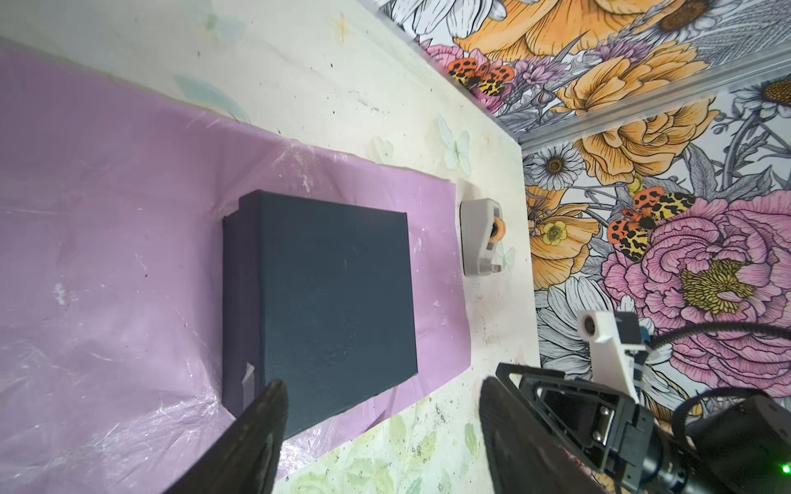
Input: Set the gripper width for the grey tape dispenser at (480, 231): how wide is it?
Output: Probably around 6.5 cm.
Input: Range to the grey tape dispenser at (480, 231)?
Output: It's 44.3 cm away.
